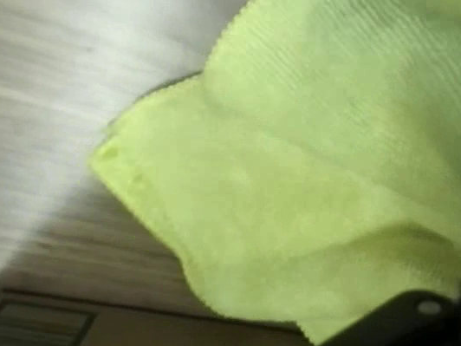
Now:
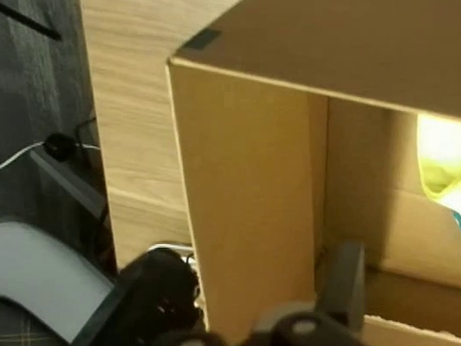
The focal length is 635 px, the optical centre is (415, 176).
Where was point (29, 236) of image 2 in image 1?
out of view
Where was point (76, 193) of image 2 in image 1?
out of view
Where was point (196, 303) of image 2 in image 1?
out of view
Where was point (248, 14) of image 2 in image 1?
out of view
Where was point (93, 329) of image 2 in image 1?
out of view
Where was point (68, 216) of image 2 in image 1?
out of view
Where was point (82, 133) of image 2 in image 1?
out of view
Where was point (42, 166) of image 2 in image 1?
out of view
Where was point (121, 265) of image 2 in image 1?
out of view
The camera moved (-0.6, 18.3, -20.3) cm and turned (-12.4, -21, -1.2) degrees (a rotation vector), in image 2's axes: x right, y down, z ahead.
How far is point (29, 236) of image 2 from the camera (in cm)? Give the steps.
Same point in image 1: out of view, so can't triangulate
Depth ≈ 122.0 cm
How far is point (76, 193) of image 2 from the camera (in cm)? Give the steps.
Same point in image 1: out of view, so can't triangulate
Depth ≈ 173.7 cm
